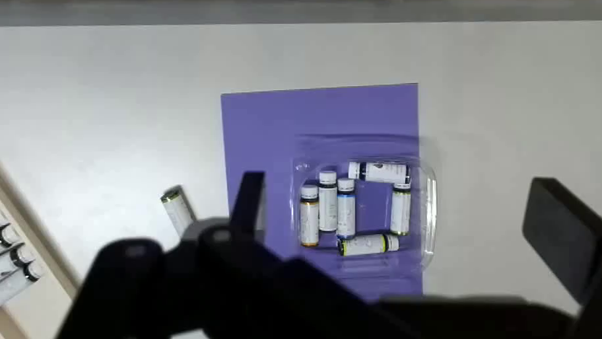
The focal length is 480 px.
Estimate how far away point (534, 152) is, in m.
0.686
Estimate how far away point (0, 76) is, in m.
0.566
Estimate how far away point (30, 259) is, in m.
0.574
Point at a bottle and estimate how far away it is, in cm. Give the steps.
Position in the image: (344, 184)
Edges: (346, 178), (346, 238)
Size in the image = 238 − 178 = 60 px
True size ≈ 7.8 cm
Distance from the camera = focal length × true size ÷ size in the image = 480 × 7.8 ÷ 60 = 62.4 cm
